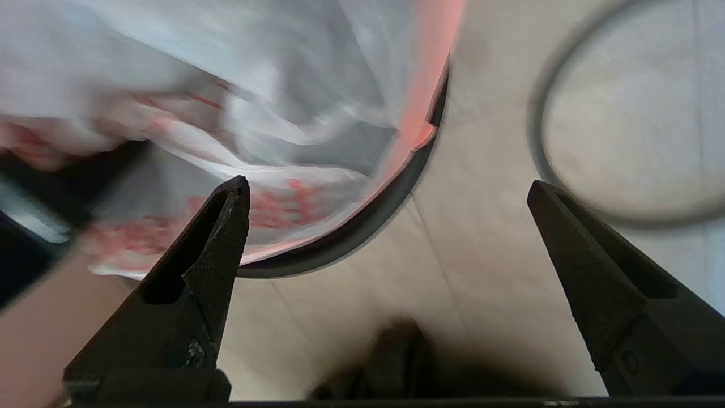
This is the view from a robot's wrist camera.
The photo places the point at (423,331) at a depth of 612 millimetres.
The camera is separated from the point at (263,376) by 807 millimetres.
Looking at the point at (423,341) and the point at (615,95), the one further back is the point at (423,341).
